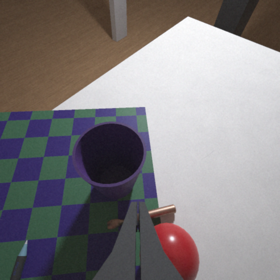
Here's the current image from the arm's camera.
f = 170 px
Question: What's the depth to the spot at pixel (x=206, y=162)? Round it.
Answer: 30 cm from the camera.

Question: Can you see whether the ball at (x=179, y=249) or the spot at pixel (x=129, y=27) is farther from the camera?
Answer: I'd go with the spot at pixel (x=129, y=27).

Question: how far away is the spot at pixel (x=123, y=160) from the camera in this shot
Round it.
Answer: Maybe 27 cm.

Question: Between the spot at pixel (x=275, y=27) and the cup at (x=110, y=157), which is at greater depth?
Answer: the spot at pixel (x=275, y=27)

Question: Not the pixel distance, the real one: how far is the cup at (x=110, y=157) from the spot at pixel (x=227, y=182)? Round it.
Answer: ~19 cm

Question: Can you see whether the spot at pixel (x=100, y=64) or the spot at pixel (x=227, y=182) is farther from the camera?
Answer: The spot at pixel (x=100, y=64) sits farther back.

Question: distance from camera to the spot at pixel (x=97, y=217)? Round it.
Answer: That's 25 cm.

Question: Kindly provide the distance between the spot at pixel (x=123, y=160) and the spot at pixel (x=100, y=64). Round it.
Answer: About 152 cm, straight-line.

